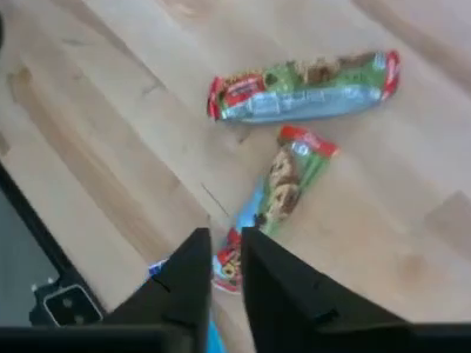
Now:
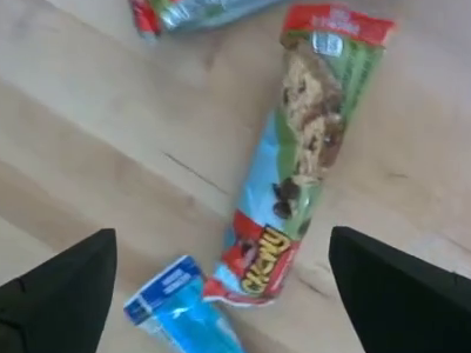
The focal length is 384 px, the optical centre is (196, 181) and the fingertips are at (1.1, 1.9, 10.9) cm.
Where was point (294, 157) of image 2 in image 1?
[268, 202]
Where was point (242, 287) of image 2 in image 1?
[222, 271]
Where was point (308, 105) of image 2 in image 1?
[282, 176]
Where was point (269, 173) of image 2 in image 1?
[254, 208]
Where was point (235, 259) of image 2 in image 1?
[223, 255]
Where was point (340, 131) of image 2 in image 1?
[297, 195]
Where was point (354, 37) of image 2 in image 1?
[315, 148]
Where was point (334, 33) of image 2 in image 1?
[305, 144]
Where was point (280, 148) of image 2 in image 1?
[263, 196]
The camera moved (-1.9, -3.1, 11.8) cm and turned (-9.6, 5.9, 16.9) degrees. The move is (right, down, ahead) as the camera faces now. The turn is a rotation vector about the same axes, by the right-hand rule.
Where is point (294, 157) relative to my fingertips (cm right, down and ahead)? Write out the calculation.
Match in image 1: (268, 202)
Lens distortion: small
Corrected for the turn = (268, 202) rotated by (9.6, -5.9, -16.9) degrees = (222, 122)
Parallax in x = 222 - 294 = -72 px
Pixels from centre = 222 - 196 = 26 px
Depth = (focal length × move right - pixels from centre × move ahead) / parallax = (384 × (-1.9) - 26 × 11.8) / (-72) = (-729.6 - 306.8) / (-72) = -1036.4 / (-72) = 14.4 cm
Right of the camera = (x - centre x) × depth / focal length = (294 - 196) × 14.4 / 384 = 3.7 cm
Down from the camera = (y - centre y) × depth / focal length = (157 - 181) × 14.4 / 384 = -0.9 cm
Offset = (right, down, depth) - fingertips = (3.7, -0.9, 14.4) - (1.1, 1.9, 10.9) = (2.6, -2.8, 3.5) cm
Between the fingers? no
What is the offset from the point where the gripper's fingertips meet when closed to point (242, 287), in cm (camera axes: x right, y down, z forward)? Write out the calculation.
Match in image 1: (222, 271)
Lens distortion: small
Corrected for the turn = (222, 271) rotated by (9.6, -5.9, -16.9) degrees = (198, 200)
Parallax in y = 200 - 287 = -87 px
Pixels from centre = 200 - 181 = 19 px
Depth = (focal length × move down - pixels from centre × move ahead) / parallax = (384 × (-3.1) - 19 × 11.8) / (-87) = (-1190.4 - 224.2) / (-87) = -1414.6 / (-87) = 16.3 cm
Right of the camera = (x - centre x) × depth / focal length = (242 - 196) × 16.3 / 384 = 2.0 cm
Down from the camera = (y - centre y) × depth / focal length = (287 - 181) × 16.3 / 384 = 4.5 cm
Offset = (right, down, depth) - fingertips = (2.0, 4.5, 16.3) - (1.1, 1.9, 10.9) = (0.9, 2.6, 5.4) cm
Between the fingers? no
